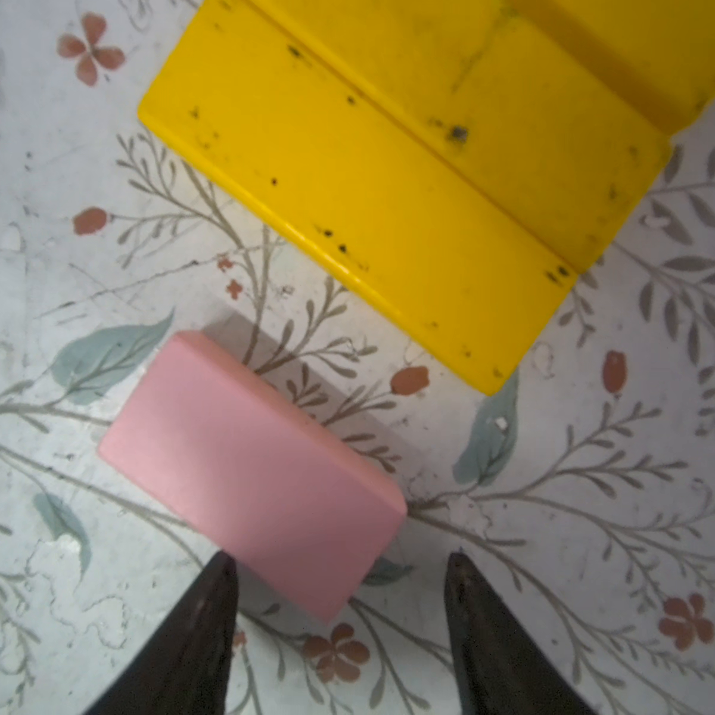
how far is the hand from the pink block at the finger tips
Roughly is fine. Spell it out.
Three centimetres

